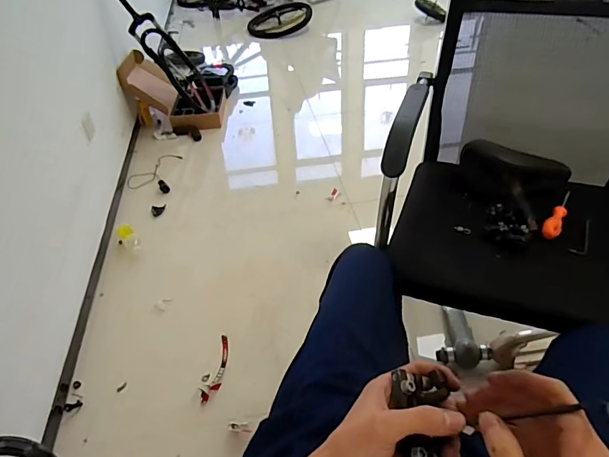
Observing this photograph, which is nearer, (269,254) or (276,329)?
(276,329)

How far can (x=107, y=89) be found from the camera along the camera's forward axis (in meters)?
1.85

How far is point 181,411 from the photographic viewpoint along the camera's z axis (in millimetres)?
1086

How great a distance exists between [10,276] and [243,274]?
0.70m

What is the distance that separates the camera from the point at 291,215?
68.50 inches

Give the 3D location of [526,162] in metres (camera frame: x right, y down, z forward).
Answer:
(0.461, -0.136, 0.914)

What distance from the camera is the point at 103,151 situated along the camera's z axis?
1718mm

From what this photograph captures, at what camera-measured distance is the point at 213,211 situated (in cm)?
177.3

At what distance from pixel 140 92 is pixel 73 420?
1.53m

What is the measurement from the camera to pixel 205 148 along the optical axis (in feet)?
7.42

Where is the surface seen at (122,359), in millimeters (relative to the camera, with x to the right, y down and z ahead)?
(-498, 360, 1205)

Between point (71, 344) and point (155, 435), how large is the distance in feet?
1.21

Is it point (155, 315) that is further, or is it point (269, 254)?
point (269, 254)

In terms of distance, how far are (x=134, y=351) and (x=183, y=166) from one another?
1.09 meters

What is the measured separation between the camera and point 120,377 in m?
1.17

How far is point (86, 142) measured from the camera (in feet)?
5.19

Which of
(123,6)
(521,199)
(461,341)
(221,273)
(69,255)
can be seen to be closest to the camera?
(521,199)

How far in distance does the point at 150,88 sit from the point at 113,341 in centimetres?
134.7

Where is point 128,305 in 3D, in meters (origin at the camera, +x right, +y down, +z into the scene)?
(-0.548, 0.240, 1.369)

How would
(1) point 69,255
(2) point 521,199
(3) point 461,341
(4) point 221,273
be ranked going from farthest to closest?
(4) point 221,273, (1) point 69,255, (3) point 461,341, (2) point 521,199

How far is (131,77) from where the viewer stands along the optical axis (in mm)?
2136

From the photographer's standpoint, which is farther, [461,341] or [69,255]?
[69,255]

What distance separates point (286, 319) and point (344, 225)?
45.2 centimetres
